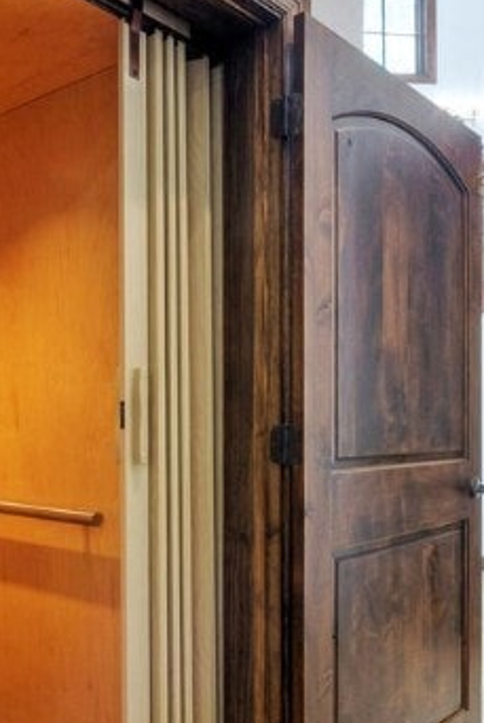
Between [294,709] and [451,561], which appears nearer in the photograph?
[294,709]

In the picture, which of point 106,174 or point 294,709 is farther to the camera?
point 106,174

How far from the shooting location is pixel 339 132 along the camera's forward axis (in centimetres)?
189

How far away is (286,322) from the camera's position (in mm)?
1760

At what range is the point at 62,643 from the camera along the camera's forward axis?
7.65ft

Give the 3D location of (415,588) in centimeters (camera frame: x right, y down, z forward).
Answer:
(49, 65, 204)

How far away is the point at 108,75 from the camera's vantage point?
233cm

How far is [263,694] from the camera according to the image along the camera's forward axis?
1.71 m

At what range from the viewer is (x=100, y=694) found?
2.18 metres

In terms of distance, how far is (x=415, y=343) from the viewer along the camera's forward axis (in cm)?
210

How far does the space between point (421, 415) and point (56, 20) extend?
1.40 m

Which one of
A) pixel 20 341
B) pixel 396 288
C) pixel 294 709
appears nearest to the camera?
pixel 294 709

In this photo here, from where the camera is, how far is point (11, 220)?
2636 millimetres

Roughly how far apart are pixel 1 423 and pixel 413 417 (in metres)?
1.40

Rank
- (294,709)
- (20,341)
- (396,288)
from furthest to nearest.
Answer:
(20,341) → (396,288) → (294,709)

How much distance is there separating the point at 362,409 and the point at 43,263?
118 cm

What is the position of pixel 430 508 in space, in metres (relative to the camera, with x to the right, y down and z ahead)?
(0.54, 0.43, 2.10)

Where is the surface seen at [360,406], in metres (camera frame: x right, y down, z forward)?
(0.30, 0.12, 1.89)

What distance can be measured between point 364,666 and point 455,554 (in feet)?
1.79

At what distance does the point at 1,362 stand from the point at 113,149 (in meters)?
0.83

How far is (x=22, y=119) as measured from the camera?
261cm

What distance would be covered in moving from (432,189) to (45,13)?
1115mm
